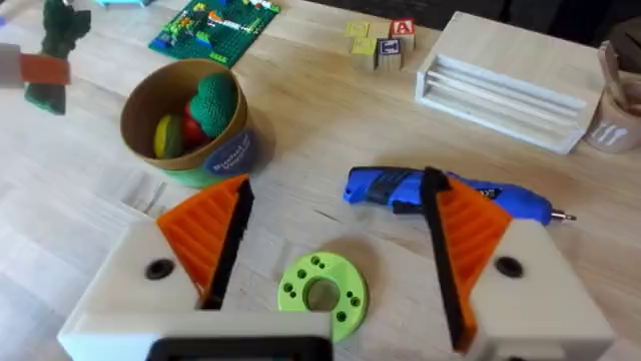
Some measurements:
### Find the depth of the bucket @ (216,159). Report lengths in inches.
Measured from the camera, the bucket @ (216,159) is 16.1 in away.

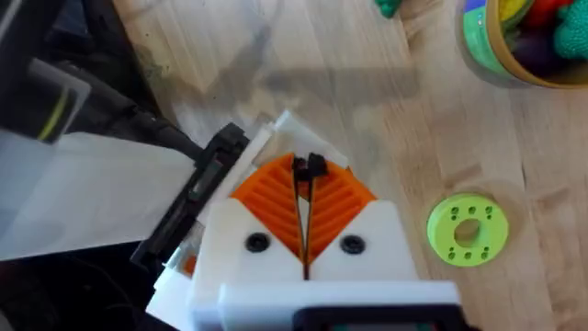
### Find the depth of the lime green disc @ (468,228). Report lengths in inches.
Measured from the camera, the lime green disc @ (468,228) is 16.3 in away.

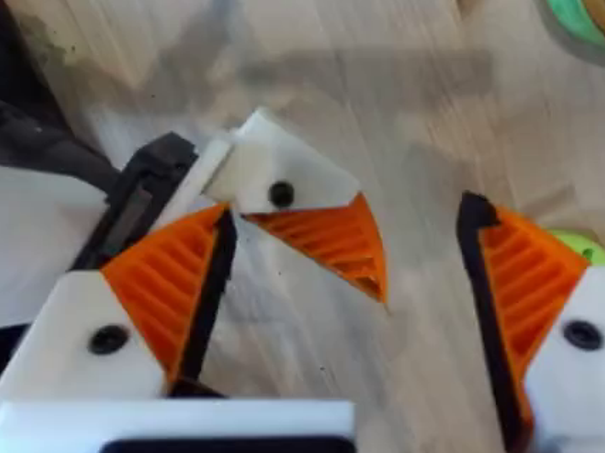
### Find the depth of the off-white holder @ (276,176). Report lengths in inches.
Measured from the camera, the off-white holder @ (276,176) is 8.4 in away.

